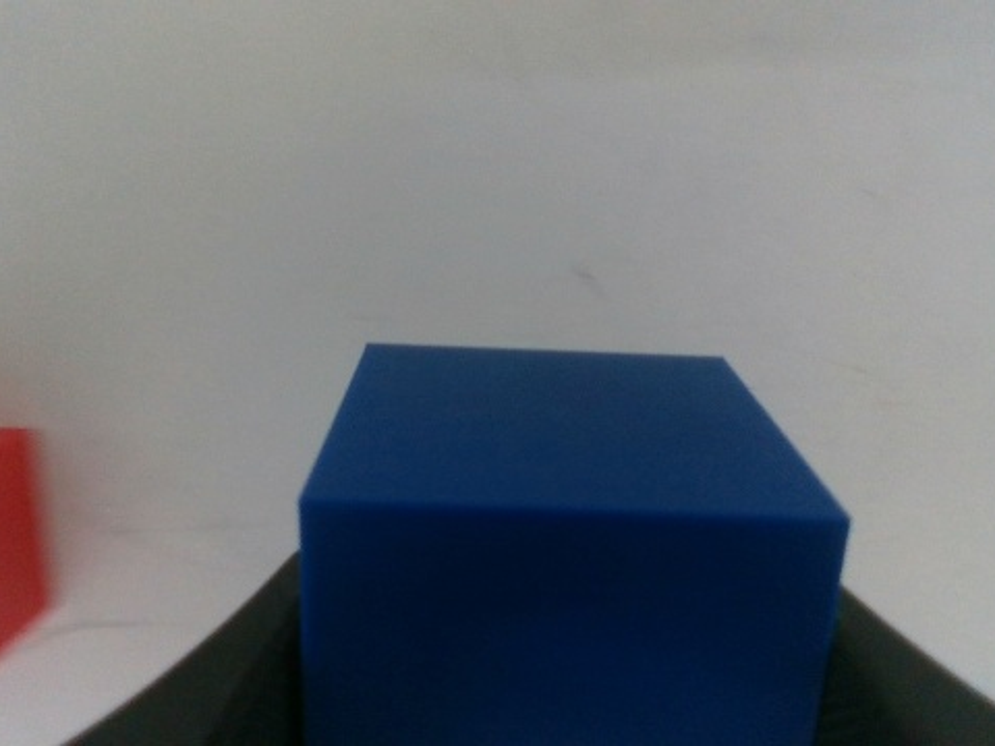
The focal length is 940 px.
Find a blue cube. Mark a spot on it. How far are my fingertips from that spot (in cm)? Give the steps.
Where the fingertips would meet: at (543, 620), depth ≈ 11.9 cm
Blue cube: at (577, 525), depth ≈ 9.3 cm
Forward = object depth - fingertip depth = 9.3 - 11.9 = -2.6 cm
Right of the fingertips ≈ 0.2 cm
Down from the fingertips ≈ -1.6 cm
Distance = sqrt(forward^2 + right^2 + down^2) = sqrt((-2.6)^2 + 0.2^2 + (-1.6)^2) = 3.1 cm
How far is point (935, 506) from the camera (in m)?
0.255
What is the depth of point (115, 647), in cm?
26.2
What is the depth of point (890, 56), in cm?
23.6
